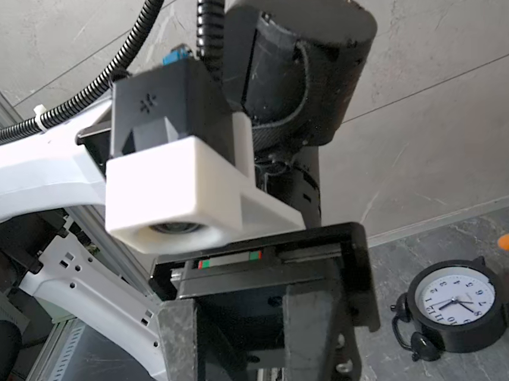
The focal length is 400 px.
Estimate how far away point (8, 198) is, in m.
0.321
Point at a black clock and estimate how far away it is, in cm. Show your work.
Position in the image: (458, 307)
Endpoints: (442, 262), (462, 352)
Size in pixels = √((462 − 442)² + (352 − 262)²) = 92 px
Actual size ≈ 10.9 cm
Depth = focal length × actual size / size in pixels = 400 × 10.9 / 92 = 47.4 cm
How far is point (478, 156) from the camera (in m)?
0.616
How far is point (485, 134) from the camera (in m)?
0.594
